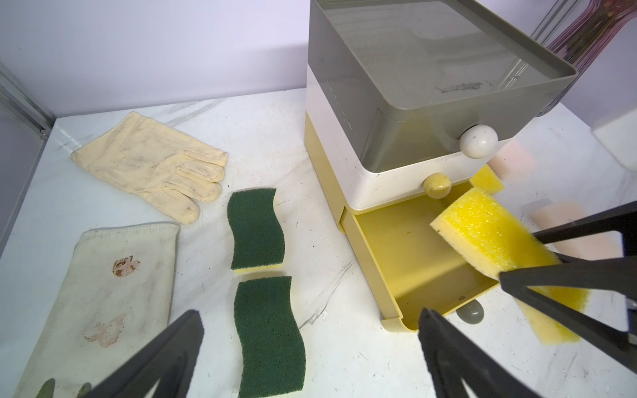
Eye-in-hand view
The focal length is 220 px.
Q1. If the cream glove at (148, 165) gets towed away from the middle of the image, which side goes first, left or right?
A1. left

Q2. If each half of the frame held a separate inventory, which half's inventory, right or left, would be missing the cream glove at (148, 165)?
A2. right

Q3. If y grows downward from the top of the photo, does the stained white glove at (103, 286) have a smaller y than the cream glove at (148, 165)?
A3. no

